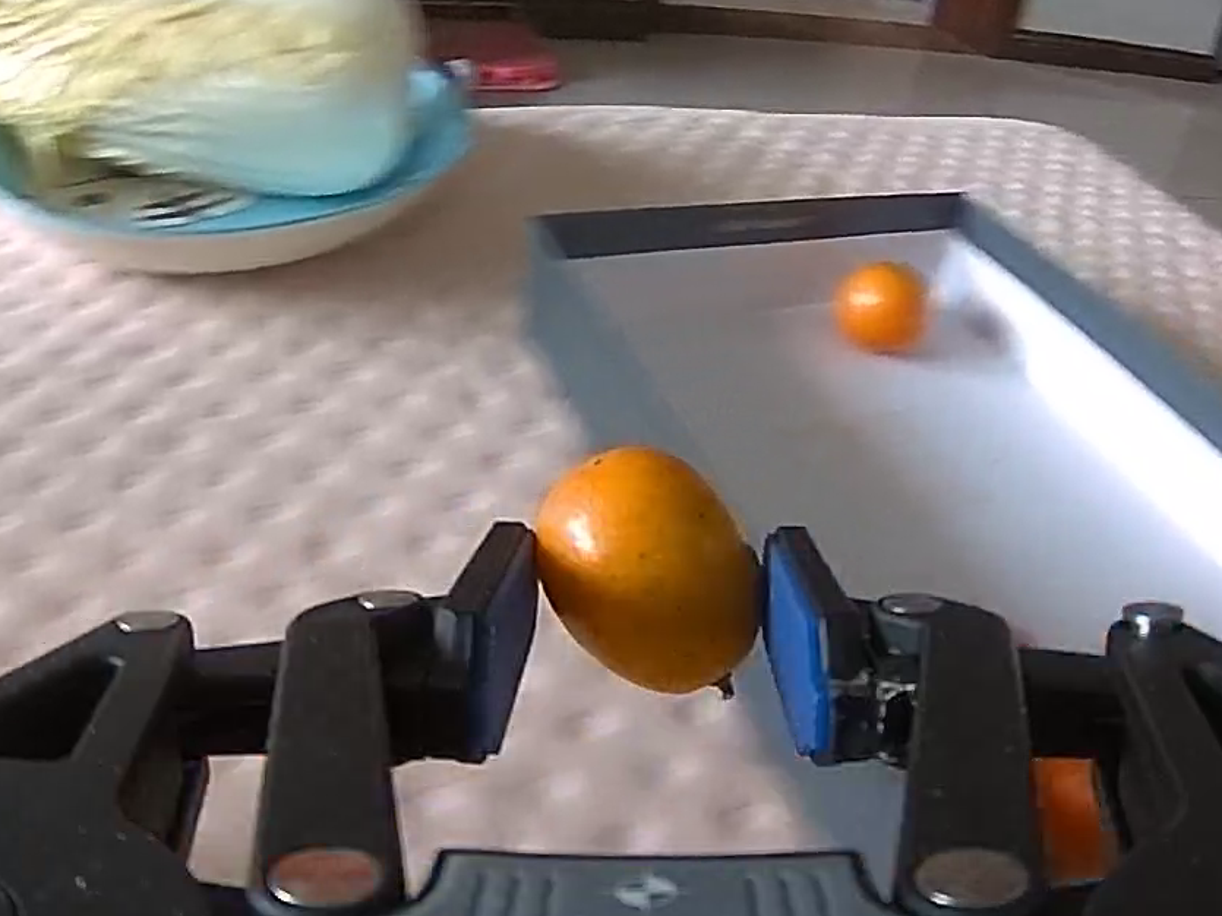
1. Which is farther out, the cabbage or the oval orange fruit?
the cabbage
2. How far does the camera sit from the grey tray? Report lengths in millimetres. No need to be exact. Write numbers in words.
three hundred sixty-six millimetres
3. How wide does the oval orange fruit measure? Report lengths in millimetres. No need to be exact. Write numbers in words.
twenty-eight millimetres
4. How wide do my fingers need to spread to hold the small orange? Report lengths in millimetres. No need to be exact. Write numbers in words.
thirty-two millimetres
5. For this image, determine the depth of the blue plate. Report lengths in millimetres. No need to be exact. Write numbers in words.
three hundred twenty-seven millimetres
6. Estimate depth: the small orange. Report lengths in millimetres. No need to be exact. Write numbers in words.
three hundred fifty-two millimetres
